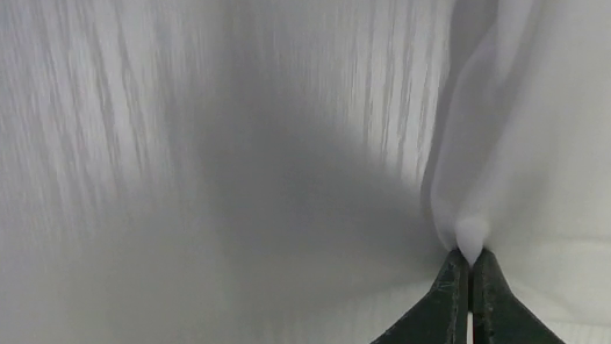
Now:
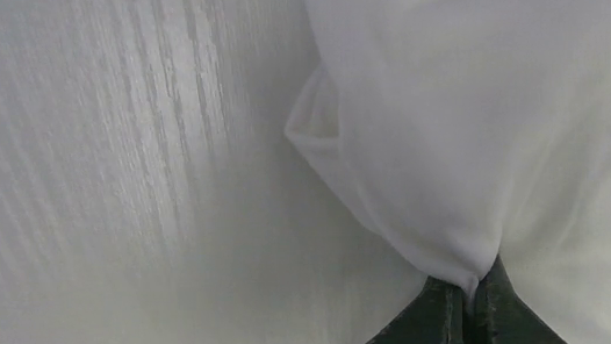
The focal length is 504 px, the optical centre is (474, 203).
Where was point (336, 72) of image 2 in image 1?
out of view
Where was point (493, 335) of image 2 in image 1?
on the gripper
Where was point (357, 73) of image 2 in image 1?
out of view
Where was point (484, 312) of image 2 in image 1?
on the gripper
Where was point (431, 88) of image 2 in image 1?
out of view
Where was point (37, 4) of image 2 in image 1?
out of view
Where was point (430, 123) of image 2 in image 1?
out of view
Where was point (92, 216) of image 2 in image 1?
out of view
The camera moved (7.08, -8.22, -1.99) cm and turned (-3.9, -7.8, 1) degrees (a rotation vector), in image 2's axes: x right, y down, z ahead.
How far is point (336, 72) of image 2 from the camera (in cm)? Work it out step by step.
Same point in image 1: out of view, so can't triangulate
Depth ~ 11.6 cm
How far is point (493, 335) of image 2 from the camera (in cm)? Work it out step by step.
Same point in image 1: it moves with the camera, so can't triangulate
Depth ~ 8.6 cm
